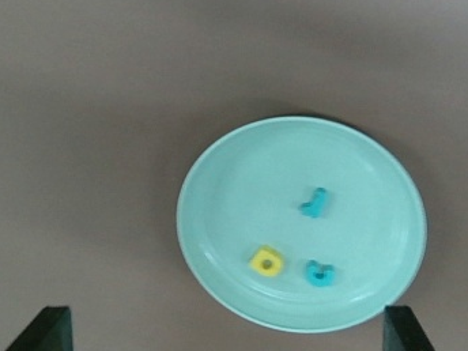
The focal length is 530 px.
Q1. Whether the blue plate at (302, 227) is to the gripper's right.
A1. yes

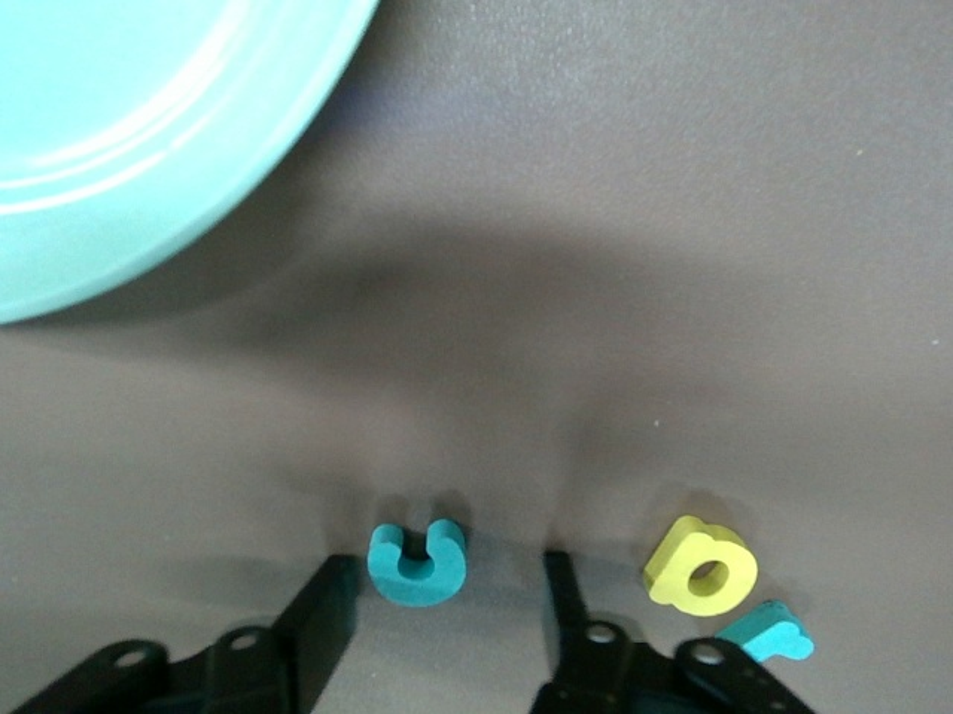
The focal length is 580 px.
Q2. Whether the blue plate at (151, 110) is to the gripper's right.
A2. no

